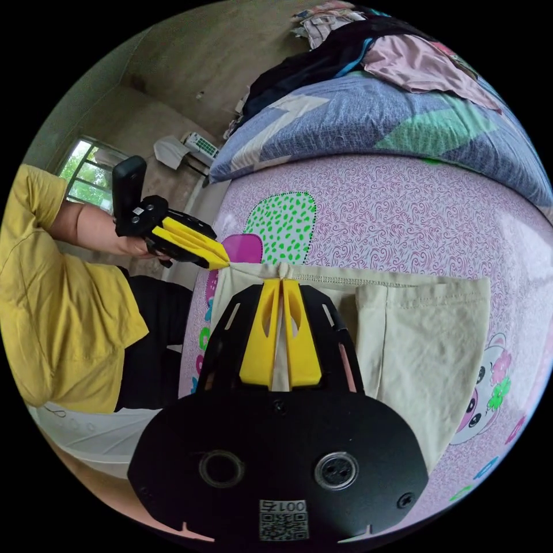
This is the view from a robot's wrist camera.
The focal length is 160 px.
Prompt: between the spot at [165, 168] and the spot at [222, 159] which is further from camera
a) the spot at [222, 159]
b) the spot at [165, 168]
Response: b) the spot at [165, 168]

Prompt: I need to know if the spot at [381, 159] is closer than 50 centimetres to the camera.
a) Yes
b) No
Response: a) Yes

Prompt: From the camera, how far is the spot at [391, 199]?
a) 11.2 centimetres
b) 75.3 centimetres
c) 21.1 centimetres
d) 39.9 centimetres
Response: c) 21.1 centimetres

